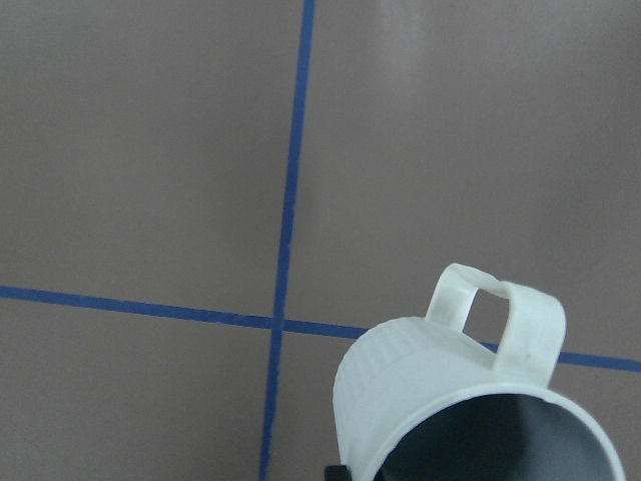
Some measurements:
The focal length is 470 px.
depth to the point at (298, 241):
33.2 centimetres
nearest pick (the point at (131, 259), the point at (354, 445)):
the point at (354, 445)
camera range to the point at (482, 334):
33.7 centimetres
the point at (466, 224) depth (from camera):
33.2 centimetres
